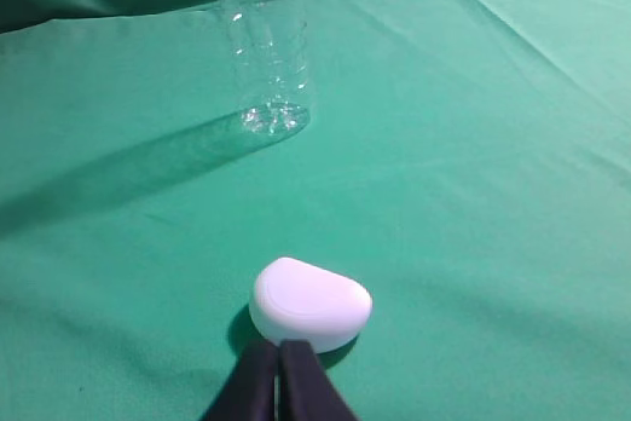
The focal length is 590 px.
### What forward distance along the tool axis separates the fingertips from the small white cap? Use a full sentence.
Measured along the approach axis, the fingertips are short of the small white cap by 13.8 centimeters.

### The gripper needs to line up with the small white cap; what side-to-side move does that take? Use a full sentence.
For the fingers to line up with the small white cap, the hand should shift 1.6 centimeters right.

